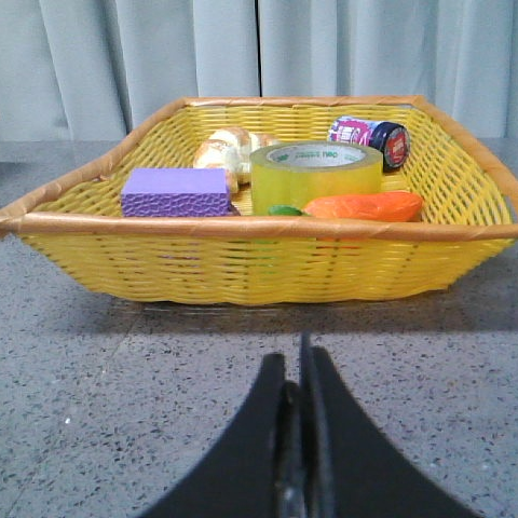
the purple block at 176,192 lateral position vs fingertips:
left 0.068 m
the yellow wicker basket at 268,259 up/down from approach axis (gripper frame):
down 0.034 m
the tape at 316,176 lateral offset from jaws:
right 0.017 m
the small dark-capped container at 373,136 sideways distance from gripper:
right 0.081 m
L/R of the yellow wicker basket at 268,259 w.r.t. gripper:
left
